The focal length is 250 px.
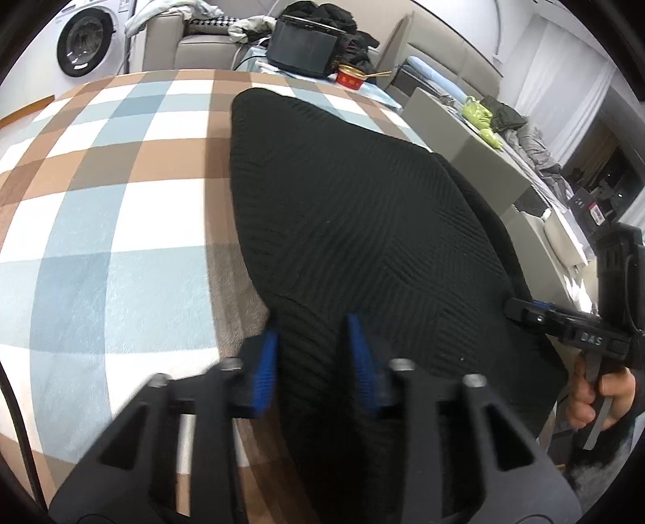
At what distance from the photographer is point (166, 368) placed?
11.0 centimetres

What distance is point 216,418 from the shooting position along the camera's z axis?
0.053m

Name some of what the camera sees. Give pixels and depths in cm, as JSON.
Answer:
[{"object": "worktop", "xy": [121, 194], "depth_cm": 16.4}]

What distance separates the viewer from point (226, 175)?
0.699 feet

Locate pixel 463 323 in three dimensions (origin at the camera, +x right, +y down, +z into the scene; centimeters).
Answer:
(11.7, 5.5, 16.8)

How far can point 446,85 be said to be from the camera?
1854 millimetres

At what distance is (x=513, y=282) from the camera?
226mm

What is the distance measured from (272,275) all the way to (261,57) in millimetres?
1219

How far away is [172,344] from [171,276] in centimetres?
4.6

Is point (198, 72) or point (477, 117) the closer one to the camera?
point (198, 72)

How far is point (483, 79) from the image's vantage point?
6.788ft

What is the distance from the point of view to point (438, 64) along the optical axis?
6.543 feet

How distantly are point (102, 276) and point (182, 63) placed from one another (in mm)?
1621

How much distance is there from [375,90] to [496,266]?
1.228 m

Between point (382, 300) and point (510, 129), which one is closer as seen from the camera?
point (382, 300)

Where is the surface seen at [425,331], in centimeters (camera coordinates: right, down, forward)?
(7.5, 5.3, 15.3)

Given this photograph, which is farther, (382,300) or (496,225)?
(496,225)

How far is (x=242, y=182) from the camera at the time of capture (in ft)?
0.521
